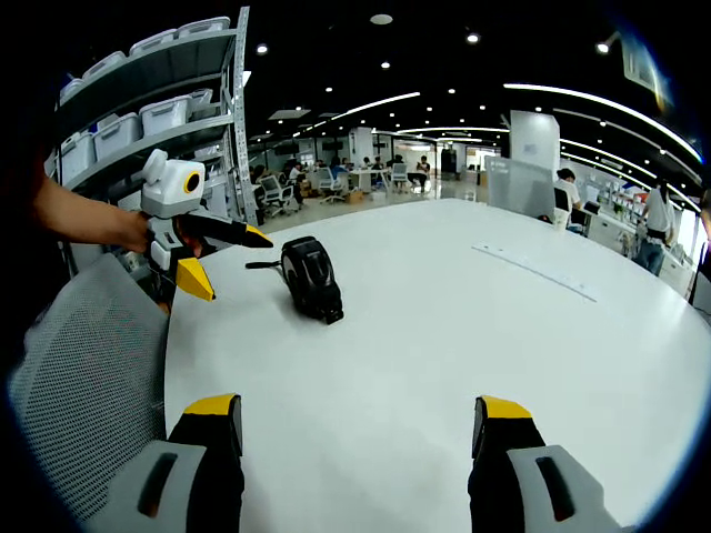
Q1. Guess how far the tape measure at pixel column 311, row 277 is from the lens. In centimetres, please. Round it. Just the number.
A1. 26

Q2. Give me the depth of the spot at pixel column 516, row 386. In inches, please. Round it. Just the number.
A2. 6

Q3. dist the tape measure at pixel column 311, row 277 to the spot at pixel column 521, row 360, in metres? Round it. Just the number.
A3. 0.25

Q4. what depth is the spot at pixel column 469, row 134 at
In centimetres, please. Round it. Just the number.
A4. 457

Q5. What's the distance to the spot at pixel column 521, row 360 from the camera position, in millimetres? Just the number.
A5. 190

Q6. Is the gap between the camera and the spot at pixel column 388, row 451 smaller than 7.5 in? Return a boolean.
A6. True

